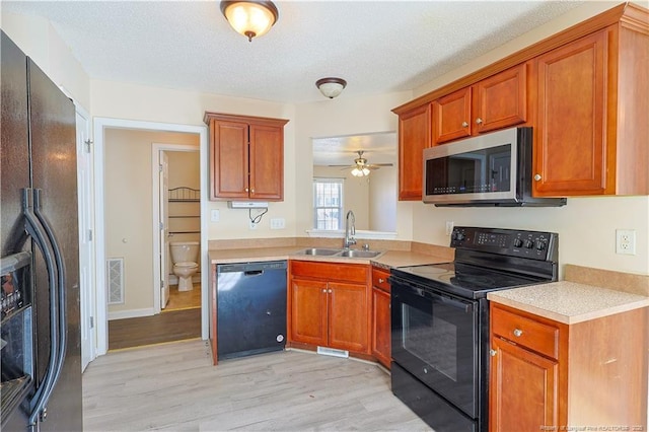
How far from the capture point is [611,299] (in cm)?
162

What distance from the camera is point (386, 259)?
284cm

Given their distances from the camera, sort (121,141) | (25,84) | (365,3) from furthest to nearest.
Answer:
(121,141) > (365,3) > (25,84)

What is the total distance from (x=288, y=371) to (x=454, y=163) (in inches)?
79.4

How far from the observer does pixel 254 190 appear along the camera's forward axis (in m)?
3.31

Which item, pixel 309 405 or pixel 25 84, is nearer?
pixel 25 84

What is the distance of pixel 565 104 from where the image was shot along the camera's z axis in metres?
1.74

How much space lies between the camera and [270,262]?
3004 millimetres

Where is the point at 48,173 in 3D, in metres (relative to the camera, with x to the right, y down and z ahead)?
(-0.91, -0.14, 1.14)

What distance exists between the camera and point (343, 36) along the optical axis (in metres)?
2.24

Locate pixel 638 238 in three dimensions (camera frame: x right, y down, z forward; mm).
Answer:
(1543, 112, 1707)

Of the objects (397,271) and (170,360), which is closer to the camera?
(397,271)

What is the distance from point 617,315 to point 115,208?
4.43 meters

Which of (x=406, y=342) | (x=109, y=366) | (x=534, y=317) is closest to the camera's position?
(x=534, y=317)

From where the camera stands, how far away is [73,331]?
139cm

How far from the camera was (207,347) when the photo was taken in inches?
126

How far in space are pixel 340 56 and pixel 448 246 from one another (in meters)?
1.73

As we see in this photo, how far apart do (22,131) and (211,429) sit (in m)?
1.86

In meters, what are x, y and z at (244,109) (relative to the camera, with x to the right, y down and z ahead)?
(-0.81, -1.09, 3.54)

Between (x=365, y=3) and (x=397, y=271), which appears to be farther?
(x=397, y=271)

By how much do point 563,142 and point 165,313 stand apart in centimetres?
420

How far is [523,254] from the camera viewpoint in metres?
2.14

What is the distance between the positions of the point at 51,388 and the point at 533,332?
5.95 ft
